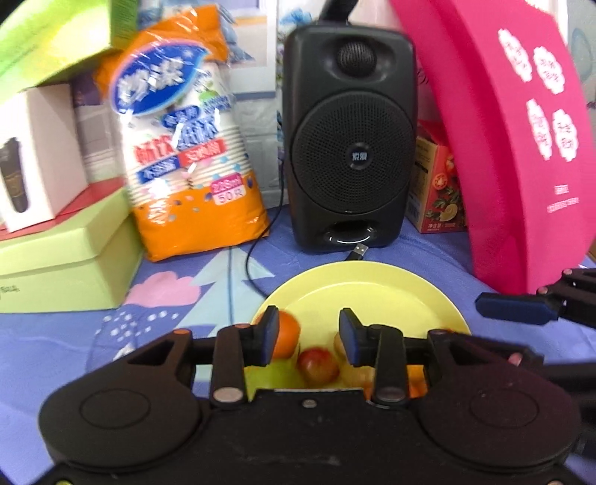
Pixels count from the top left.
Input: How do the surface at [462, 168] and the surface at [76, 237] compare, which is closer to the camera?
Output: The surface at [76, 237].
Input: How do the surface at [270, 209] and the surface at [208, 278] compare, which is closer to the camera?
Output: The surface at [208, 278].
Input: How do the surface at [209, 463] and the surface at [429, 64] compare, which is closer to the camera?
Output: The surface at [209, 463].
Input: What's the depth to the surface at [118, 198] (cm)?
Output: 25.4 centimeters.
